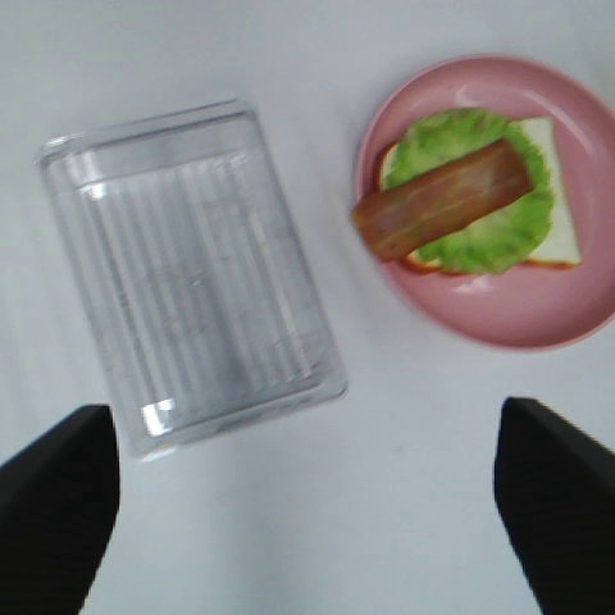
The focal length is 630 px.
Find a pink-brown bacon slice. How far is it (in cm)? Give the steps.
Pixel: (437, 204)
Edges: (362, 237), (522, 161)
Apparent size = sqrt((522 - 362)^2 + (237 - 161)^2) = 177 px
True size ≈ 12.2 cm
Distance from the camera = focal length * true size / apparent size = 630 * 12.2 / 177 = 43.4 cm
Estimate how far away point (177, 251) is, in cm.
41.9
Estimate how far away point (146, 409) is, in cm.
40.3
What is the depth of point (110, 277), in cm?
41.1
